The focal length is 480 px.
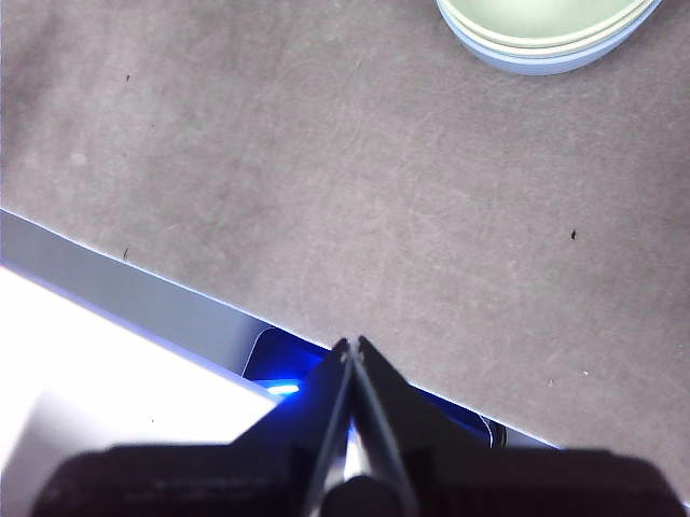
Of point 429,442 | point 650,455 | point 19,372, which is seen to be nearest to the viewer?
point 429,442

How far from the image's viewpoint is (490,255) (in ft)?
1.07

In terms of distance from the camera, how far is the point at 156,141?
1.367 feet

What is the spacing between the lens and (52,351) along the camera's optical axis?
0.42 metres

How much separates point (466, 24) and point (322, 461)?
268 mm

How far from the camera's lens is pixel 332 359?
11.4 cm

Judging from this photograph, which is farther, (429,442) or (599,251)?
(599,251)

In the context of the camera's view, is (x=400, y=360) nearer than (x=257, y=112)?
Yes

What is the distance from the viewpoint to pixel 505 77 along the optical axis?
337 millimetres

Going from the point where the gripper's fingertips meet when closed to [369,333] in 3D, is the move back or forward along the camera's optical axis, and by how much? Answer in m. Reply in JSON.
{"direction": "forward", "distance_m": 0.209}

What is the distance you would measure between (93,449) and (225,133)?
28.1 cm

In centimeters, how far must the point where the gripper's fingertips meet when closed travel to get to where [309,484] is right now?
6.3

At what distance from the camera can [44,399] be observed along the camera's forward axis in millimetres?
422

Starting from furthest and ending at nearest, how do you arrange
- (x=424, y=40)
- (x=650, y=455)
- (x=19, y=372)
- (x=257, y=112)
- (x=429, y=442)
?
1. (x=19, y=372)
2. (x=257, y=112)
3. (x=424, y=40)
4. (x=650, y=455)
5. (x=429, y=442)

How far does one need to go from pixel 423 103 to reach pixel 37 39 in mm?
394

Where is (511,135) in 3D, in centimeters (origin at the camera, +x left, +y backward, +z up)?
(-10.7, -33.1, 8.3)

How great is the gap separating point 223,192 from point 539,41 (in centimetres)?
25.0

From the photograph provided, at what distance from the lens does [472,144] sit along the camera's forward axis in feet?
1.11

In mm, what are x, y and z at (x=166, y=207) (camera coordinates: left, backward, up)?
(156, -406, 41)

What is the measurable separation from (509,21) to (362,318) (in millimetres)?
227

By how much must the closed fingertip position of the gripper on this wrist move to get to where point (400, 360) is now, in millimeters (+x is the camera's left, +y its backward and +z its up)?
(-32, -200, -45)

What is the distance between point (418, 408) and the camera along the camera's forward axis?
0.09 metres

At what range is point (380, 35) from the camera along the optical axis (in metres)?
0.37

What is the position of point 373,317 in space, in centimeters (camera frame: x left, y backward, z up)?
(-1.4, -34.4, -4.3)

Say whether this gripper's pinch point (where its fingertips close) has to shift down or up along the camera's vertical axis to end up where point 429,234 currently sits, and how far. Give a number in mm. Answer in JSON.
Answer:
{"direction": "up", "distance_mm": 42}

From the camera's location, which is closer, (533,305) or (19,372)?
(533,305)

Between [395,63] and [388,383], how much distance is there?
0.31m
